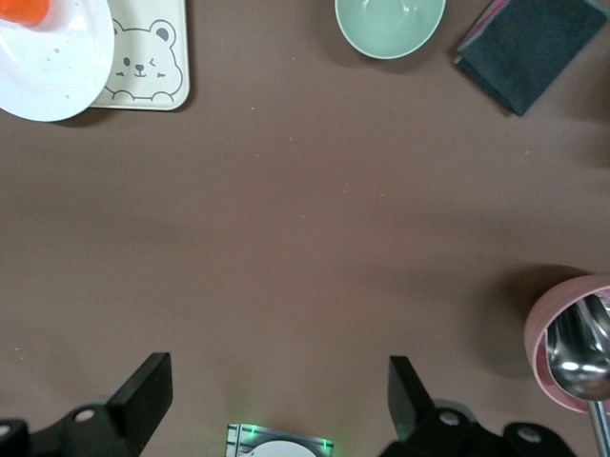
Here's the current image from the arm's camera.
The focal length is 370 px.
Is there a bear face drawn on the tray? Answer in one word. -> Yes
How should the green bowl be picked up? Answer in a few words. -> Grip it gently by the rim.
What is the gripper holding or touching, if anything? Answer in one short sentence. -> The gripper's black fingers are open and don't appear to be holding anything.
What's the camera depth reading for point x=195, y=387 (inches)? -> 25.5 in
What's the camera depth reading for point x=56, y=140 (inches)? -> 21.0 in
